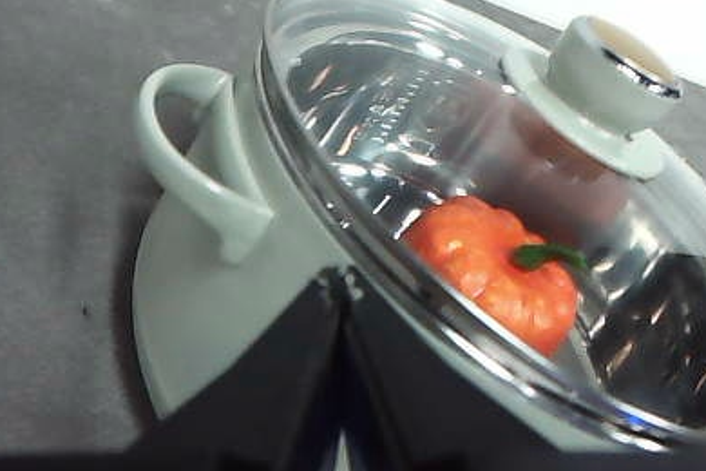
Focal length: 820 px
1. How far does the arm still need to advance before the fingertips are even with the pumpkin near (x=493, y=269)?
Roughly 0.161 m.
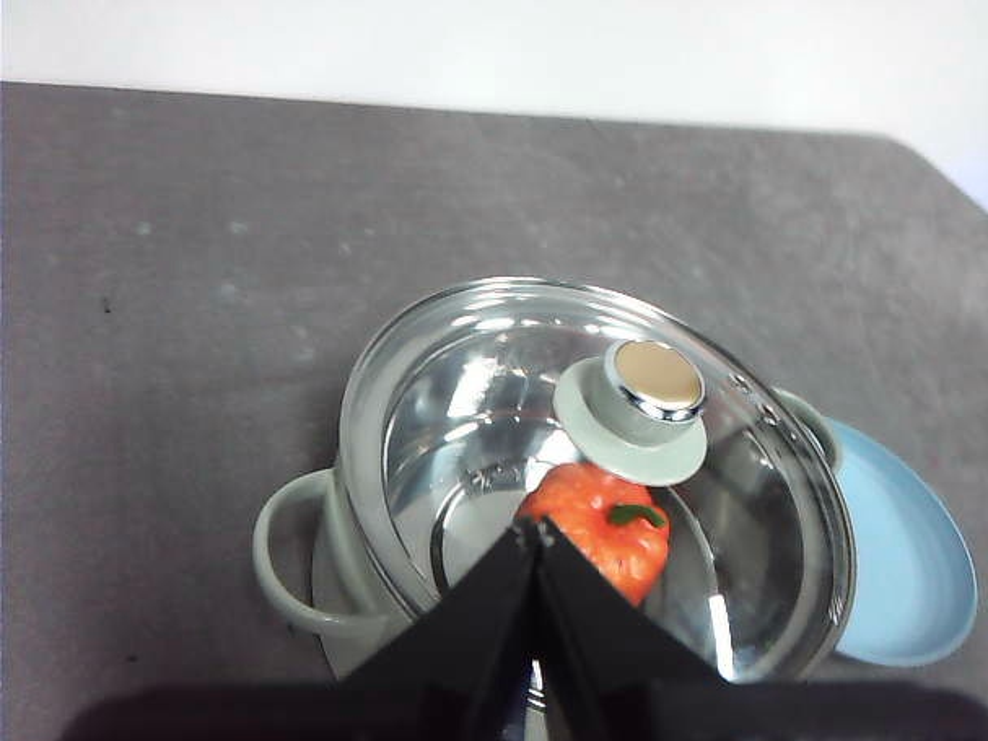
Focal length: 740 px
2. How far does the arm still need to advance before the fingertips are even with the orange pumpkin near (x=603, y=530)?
Roughly 0.194 m.
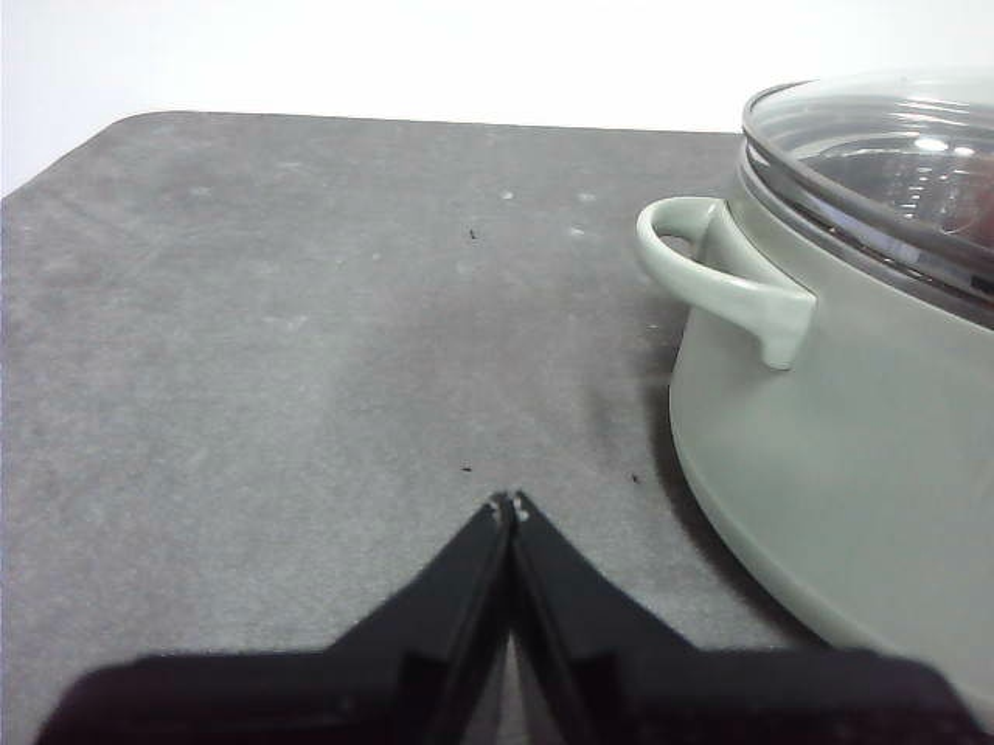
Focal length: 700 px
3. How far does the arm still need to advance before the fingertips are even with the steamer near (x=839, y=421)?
Roughly 0.059 m.
